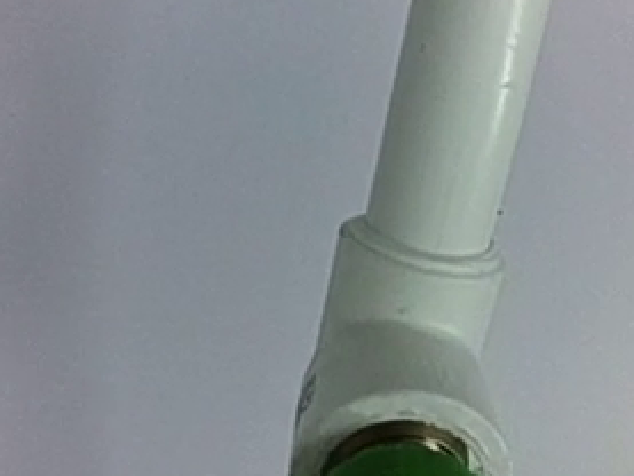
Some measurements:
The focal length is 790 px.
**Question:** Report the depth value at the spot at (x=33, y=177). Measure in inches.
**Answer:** 23.0

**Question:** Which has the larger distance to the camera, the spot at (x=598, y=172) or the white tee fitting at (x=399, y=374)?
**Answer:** spot at (x=598, y=172)

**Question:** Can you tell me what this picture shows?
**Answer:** A close-up of a white pipe joined to a white fitting, with a brassy ring and a green part at the bottom edge, against a plain greyish background.

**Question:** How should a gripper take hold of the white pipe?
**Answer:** Close the fingers evenly around its straight, round section, gently enough not to bend it or strain the joint.

